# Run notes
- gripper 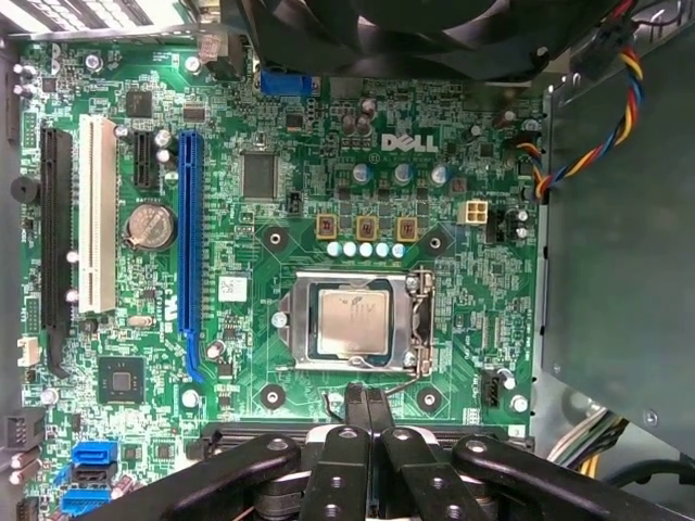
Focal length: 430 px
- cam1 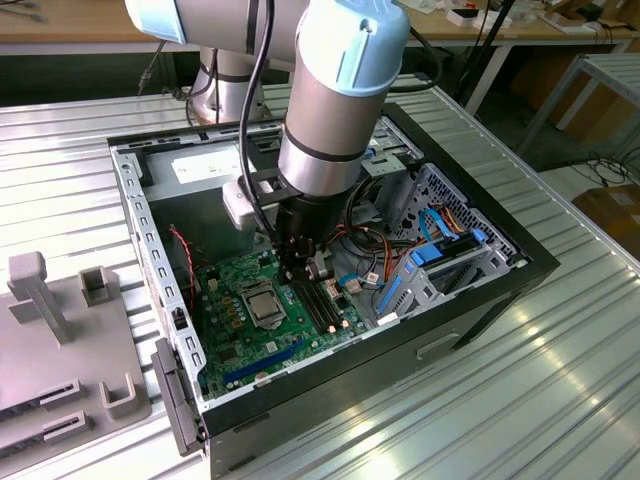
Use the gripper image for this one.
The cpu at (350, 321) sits 20 cm from the camera.
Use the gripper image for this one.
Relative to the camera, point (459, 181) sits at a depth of 20 cm.
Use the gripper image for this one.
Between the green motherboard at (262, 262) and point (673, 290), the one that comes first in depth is point (673, 290).
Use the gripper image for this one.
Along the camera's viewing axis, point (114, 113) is 20 cm out.
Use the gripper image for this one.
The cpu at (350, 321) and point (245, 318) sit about 5 cm from each other.
